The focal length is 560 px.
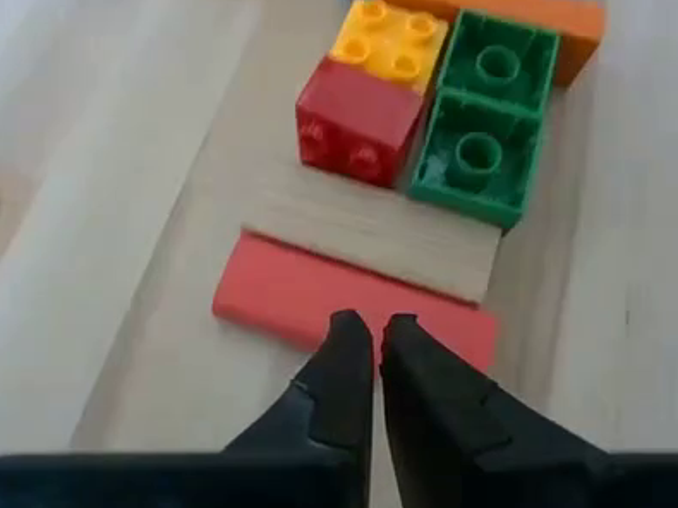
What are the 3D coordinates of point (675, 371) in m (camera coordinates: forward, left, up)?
(0.163, -0.098, -0.034)

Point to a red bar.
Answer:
[359, 302]

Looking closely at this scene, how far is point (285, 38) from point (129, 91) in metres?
0.057

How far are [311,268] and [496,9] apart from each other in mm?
101

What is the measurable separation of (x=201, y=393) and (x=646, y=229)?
14.5cm

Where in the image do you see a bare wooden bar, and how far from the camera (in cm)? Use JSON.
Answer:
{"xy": [366, 235], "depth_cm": 16.0}

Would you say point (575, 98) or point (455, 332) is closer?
point (455, 332)

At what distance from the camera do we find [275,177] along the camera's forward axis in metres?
0.165

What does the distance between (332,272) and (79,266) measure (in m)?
0.078

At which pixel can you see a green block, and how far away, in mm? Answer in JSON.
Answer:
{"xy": [486, 117], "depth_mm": 162}

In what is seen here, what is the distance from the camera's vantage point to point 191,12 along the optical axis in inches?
7.78

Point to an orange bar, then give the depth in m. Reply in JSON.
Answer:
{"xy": [495, 4], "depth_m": 0.174}

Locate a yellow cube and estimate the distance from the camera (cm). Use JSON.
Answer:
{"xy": [392, 36], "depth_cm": 17.3}

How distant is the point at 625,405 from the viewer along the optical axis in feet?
0.524

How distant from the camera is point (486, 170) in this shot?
0.507 ft

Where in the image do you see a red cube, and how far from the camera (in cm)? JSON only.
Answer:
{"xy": [357, 119], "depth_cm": 15.0}

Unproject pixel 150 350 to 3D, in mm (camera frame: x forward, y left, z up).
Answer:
(161, 55, -28)

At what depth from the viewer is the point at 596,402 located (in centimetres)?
16.0

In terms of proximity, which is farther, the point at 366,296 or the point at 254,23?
the point at 254,23

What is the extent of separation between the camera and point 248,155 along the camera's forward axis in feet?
0.593

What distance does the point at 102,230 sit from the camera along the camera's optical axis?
0.171 metres

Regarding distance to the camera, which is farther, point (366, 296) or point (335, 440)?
point (366, 296)

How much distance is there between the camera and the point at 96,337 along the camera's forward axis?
0.161 meters
